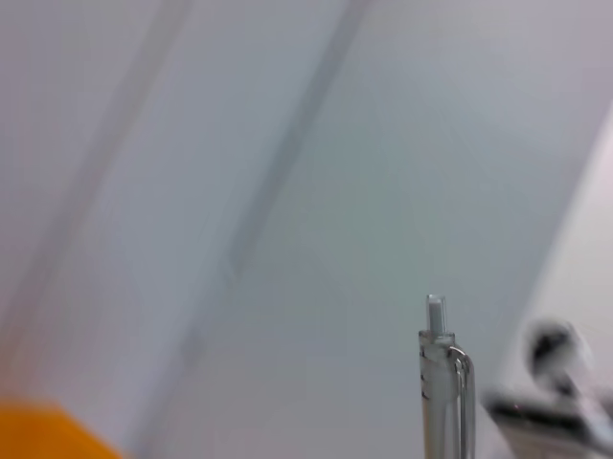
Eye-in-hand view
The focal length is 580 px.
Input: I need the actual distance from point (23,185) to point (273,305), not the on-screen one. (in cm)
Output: About 45.4 cm
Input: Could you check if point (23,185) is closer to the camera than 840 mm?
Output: Yes
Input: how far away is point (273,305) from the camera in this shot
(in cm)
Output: About 84.5 cm
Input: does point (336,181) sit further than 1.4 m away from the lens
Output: No
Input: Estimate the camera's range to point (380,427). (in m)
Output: About 0.798 m
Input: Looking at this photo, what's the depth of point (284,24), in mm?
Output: About 747 mm
